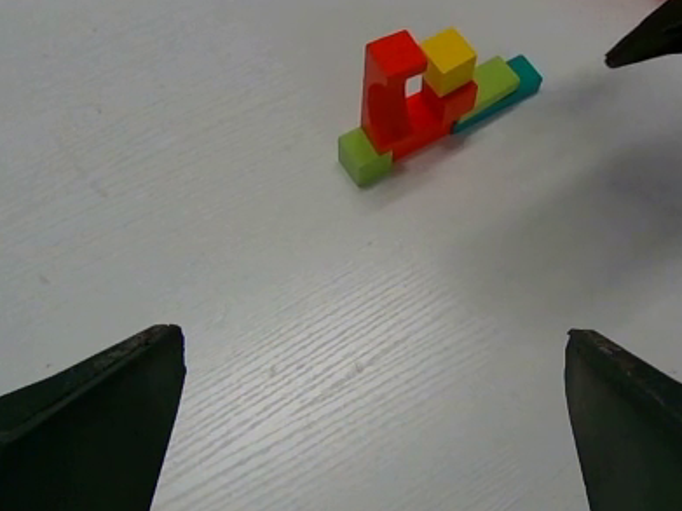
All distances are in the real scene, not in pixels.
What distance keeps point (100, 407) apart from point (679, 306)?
38.4cm

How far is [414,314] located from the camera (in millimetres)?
405

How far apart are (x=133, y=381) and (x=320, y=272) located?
11.41 inches

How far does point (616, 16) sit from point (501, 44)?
96 mm

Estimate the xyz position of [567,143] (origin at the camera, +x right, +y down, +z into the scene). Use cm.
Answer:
(15.4, -7.5, 45.3)

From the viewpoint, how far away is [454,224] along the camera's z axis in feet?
1.407

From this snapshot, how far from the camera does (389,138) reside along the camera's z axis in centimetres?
41.5

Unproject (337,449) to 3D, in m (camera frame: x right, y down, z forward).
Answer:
(-0.001, 0.106, 0.373)

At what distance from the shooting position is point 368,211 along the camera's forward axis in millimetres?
432

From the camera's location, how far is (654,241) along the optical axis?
42.5 centimetres

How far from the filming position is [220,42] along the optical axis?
484 millimetres

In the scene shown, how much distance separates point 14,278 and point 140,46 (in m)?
0.179

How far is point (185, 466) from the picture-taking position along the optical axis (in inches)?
14.54

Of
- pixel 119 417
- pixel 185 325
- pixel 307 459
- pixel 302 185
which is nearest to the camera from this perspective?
pixel 119 417

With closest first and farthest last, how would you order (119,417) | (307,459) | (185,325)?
(119,417) → (307,459) → (185,325)

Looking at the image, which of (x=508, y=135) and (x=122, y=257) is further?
(x=508, y=135)

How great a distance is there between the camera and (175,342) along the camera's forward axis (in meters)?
0.154

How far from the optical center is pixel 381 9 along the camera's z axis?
49.8cm

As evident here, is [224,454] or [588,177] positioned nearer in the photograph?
[224,454]

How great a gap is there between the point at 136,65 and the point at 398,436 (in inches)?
11.87

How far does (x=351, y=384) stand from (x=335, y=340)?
2.7 centimetres

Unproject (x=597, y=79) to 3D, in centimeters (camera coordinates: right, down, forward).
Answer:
(18.3, -12.6, 47.6)

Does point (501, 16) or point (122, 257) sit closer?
point (122, 257)
